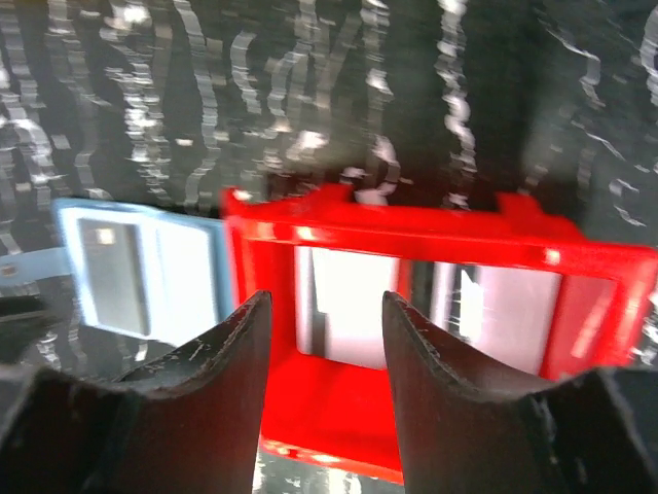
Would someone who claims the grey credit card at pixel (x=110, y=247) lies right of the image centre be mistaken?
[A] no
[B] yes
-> [B]
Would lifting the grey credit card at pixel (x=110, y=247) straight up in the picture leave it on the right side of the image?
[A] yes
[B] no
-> [B]
